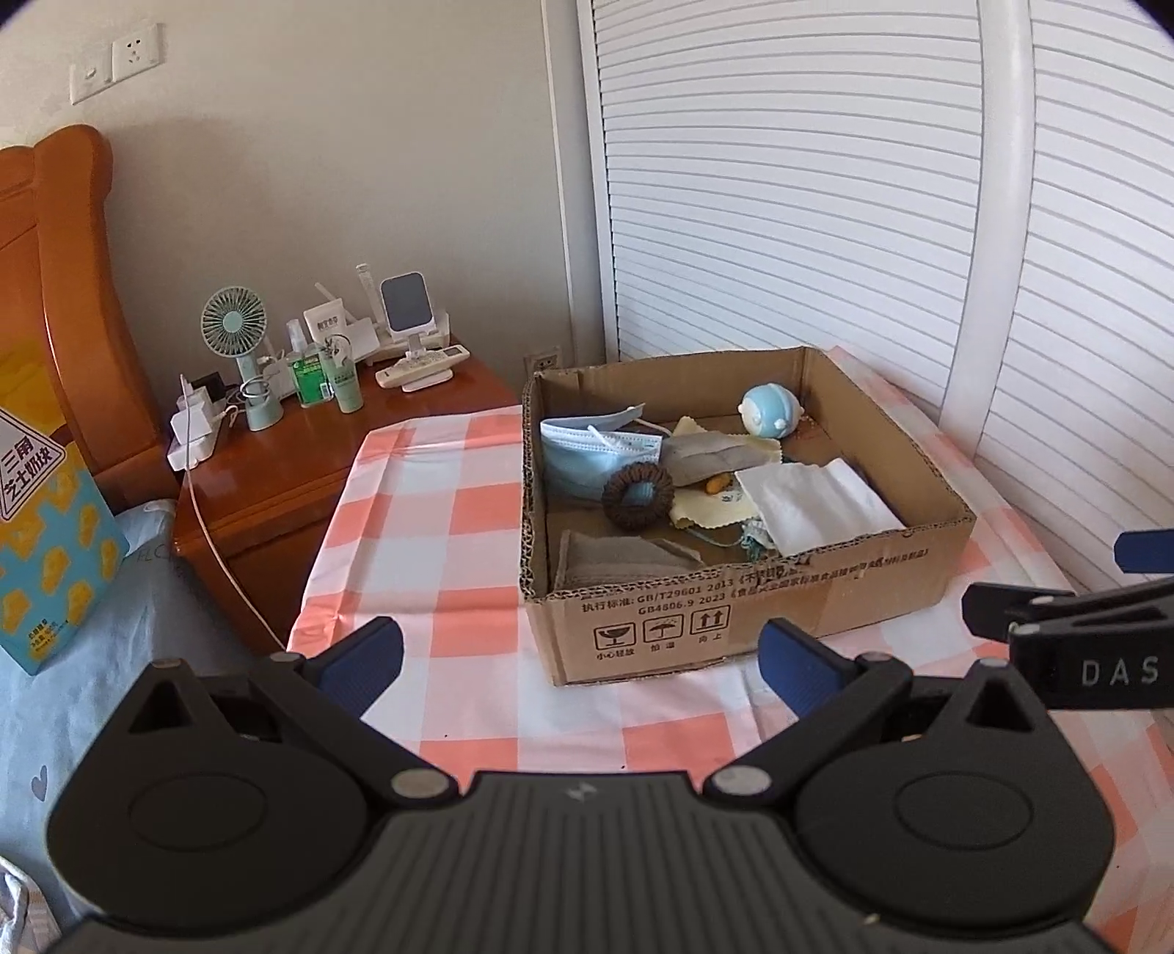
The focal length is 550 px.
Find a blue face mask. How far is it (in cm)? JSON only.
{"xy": [585, 452], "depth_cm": 36.4}
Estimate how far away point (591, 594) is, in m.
0.244
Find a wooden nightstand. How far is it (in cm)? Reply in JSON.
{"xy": [271, 488], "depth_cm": 58.1}
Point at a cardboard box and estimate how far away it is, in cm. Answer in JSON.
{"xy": [690, 621], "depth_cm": 26.4}
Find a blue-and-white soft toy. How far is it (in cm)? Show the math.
Location: (772, 412)
Endpoints: (757, 385), (783, 437)
Span in pixels = √((783 − 757)² + (437 − 385)²) = 58 px
Actual span ≈ 4.7 cm
Depth = focal length × actual span ÷ span in pixels = 550 × 4.7 ÷ 58 = 44.6 cm
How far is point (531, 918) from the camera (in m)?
0.039
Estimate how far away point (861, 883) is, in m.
0.039
